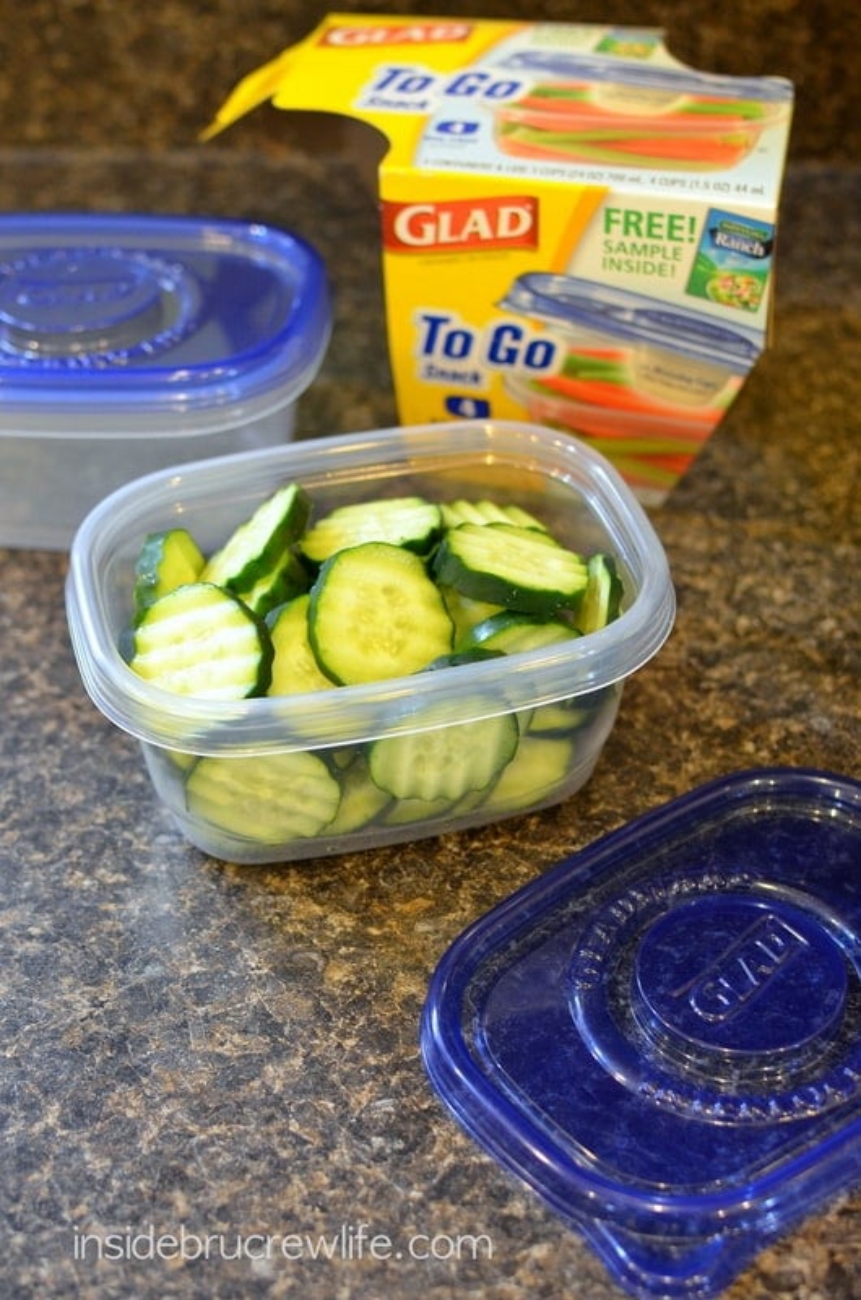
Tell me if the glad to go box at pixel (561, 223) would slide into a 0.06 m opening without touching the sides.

No

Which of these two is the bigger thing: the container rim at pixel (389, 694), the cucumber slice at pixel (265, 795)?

The container rim

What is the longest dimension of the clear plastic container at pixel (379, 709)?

About 0.164 m

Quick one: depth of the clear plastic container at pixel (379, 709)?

About 0.583 m

